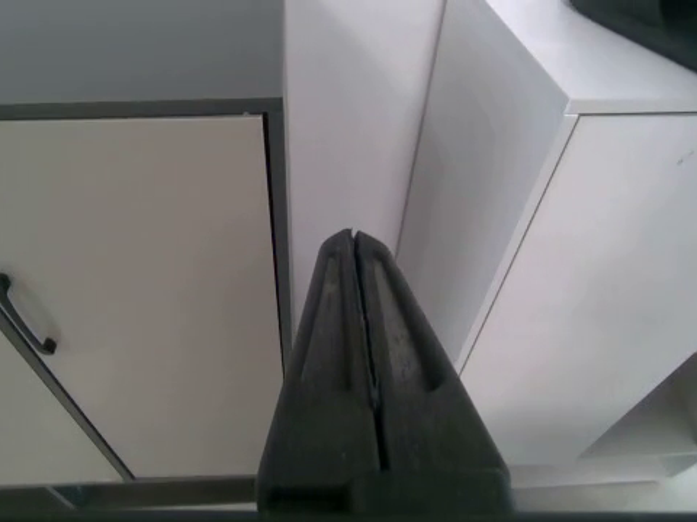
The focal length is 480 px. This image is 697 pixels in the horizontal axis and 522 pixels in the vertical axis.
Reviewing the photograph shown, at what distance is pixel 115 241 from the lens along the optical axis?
0.33 metres

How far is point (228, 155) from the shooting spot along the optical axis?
281mm

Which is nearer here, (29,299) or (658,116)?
(658,116)

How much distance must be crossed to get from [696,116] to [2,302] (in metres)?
0.49

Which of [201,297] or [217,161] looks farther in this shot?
[201,297]

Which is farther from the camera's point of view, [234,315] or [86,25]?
[234,315]

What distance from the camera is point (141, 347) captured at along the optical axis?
0.43 m

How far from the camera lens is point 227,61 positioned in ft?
0.96

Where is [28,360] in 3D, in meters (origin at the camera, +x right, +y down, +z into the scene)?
(-0.301, 0.093, 0.426)

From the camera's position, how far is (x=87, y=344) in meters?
0.42

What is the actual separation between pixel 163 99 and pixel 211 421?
16.14 inches

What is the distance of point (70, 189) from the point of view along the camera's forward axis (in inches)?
11.43

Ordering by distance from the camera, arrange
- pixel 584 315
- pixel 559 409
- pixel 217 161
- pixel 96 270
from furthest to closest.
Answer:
pixel 559 409 > pixel 584 315 > pixel 96 270 > pixel 217 161

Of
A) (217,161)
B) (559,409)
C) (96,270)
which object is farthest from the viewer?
(559,409)

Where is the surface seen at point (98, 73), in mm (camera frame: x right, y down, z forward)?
(-150, -113, 277)

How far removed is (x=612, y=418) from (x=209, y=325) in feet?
1.77

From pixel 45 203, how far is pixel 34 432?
39.5 cm

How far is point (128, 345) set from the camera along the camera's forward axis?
423 millimetres

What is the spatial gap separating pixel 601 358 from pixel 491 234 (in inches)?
8.85

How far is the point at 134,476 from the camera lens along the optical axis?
68.0cm

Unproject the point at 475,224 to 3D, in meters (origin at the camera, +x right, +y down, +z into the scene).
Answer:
(0.112, -0.033, 0.437)

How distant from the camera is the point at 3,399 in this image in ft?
1.58

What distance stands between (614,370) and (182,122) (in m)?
0.51
